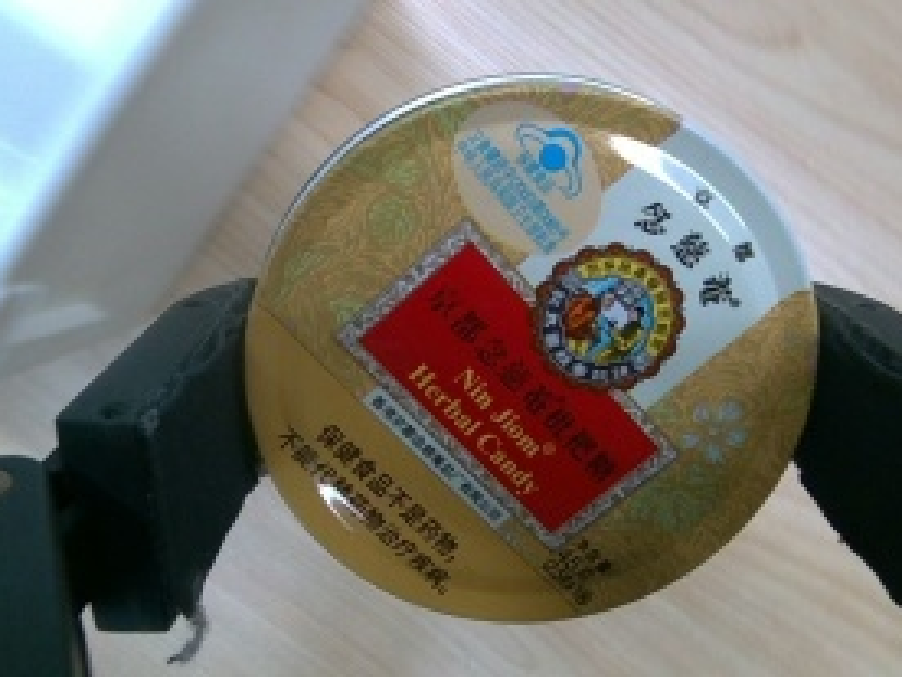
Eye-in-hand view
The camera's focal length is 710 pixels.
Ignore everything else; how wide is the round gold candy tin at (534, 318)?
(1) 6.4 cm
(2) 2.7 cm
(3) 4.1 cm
1
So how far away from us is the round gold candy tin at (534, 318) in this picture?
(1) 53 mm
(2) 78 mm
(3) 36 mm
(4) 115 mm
2
